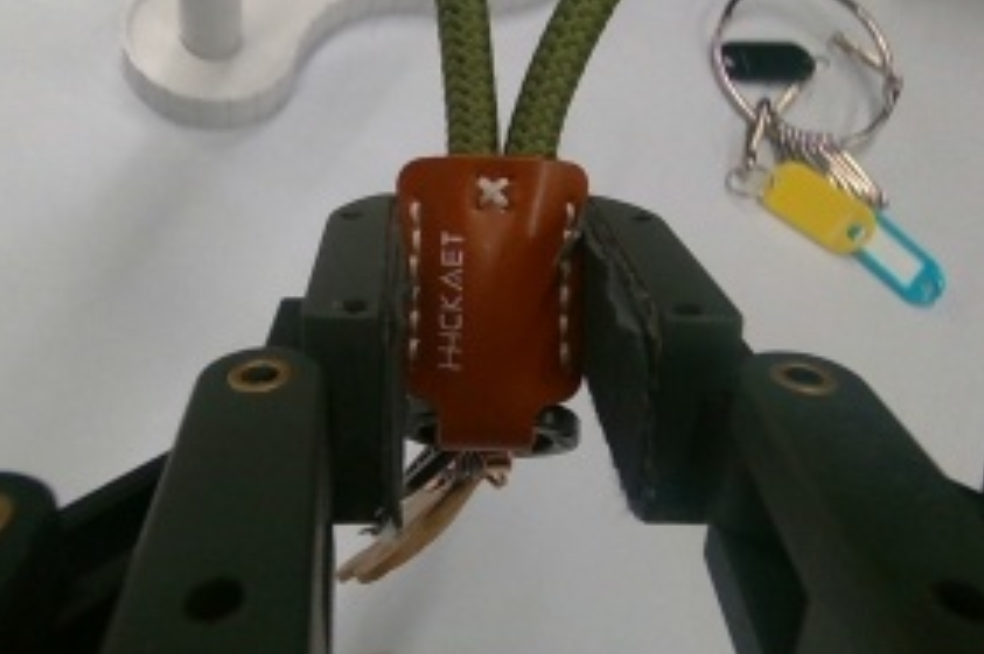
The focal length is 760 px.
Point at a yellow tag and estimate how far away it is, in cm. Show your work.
Location: (824, 211)
Edges: (772, 178), (866, 240)
Apparent span = √((866 − 772)² + (240 − 178)²) = 113 px
Physical span ≈ 4.7 cm
Depth = focal length × physical span ÷ apparent span = 760 × 4.7 ÷ 113 = 31.6 cm
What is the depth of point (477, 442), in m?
0.104
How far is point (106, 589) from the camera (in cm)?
6.6
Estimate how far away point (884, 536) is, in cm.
5.6
